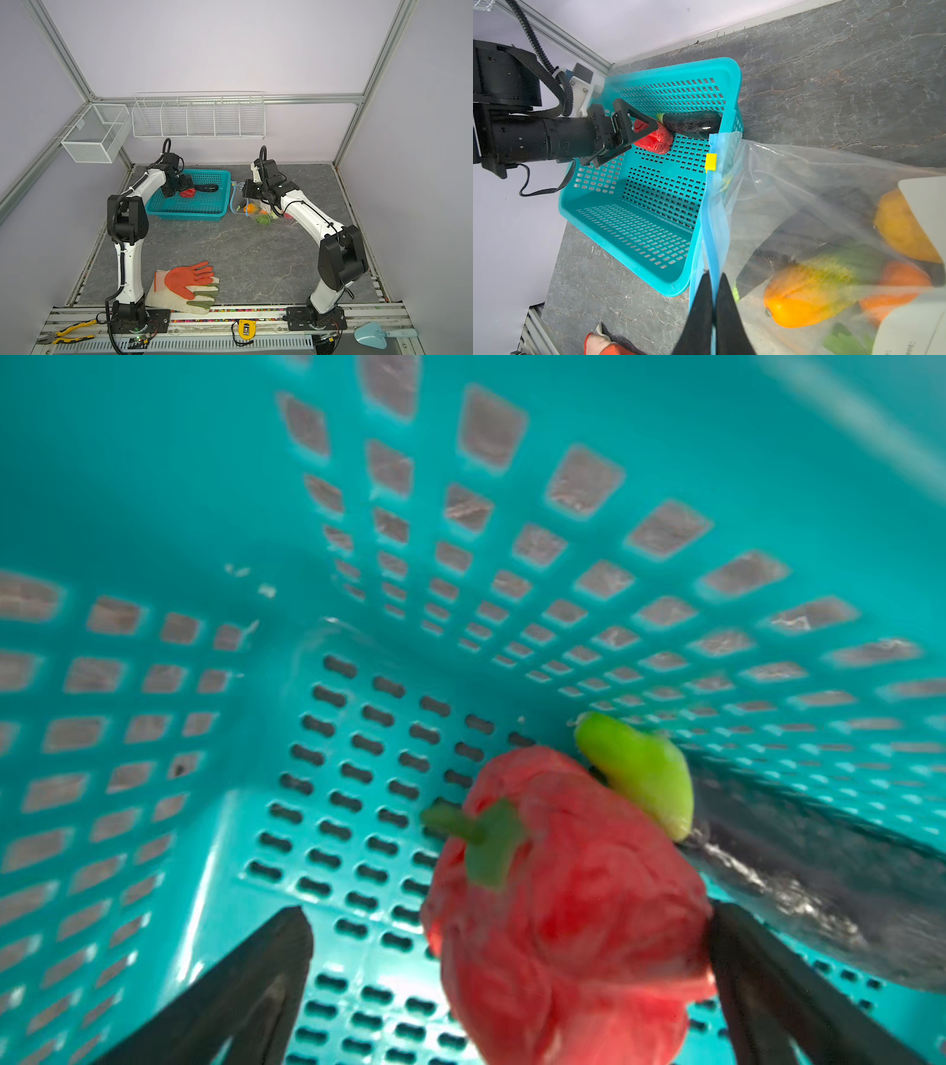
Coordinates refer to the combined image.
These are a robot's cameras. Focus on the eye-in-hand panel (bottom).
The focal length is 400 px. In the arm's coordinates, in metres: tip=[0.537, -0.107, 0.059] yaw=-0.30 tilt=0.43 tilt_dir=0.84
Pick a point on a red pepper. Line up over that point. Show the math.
Red pepper: at (570, 940)
Going straight down, the gripper lands at: (496, 935)
Gap right in the image: about 0.012 m
Gap up in the image: about 0.008 m
Image right, in the arm's axes = (cos(yaw), sin(yaw)) = (cos(-0.30), sin(-0.30)) = (0.955, -0.296)
Image up, in the arm's axes = (-sin(yaw), cos(yaw)) = (0.296, 0.955)
Move = gap right * image right + gap up * image up = 0.012 * (0.955, -0.296) + 0.008 * (0.296, 0.955) = (0.014, 0.004) m
New position = tip + move = (0.537, -0.107) + (0.014, 0.004) = (0.551, -0.103) m
Length of the move = sqrt(0.014^2 + 0.004^2) = 0.015 m
Lined up before the move (within 0.02 m)? 0.015 < 0.02, so yes
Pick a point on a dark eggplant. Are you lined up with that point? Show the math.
Dark eggplant: at (846, 895)
Going straight down, the gripper lands at: (496, 935)
Gap right in the image: about 0.102 m
Gap up in the image: about -0.003 m
Image right, in the arm's axes = (cos(yaw), sin(yaw)) = (cos(-0.30), sin(-0.30)) = (0.955, -0.296)
Image up, in the arm's axes = (-sin(yaw), cos(yaw)) = (0.296, 0.955)
Move = gap right * image right + gap up * image up = 0.102 * (0.955, -0.296) + (-0.003) * (0.296, 0.955) = (0.097, -0.033) m
New position = tip + move = (0.537, -0.107) + (0.097, -0.033) = (0.634, -0.140) m
Length of the move = sqrt(0.097^2 + (-0.033)^2) = 0.102 m
Lined up (within 0.02 m)? 0.102 >= 0.02, so no
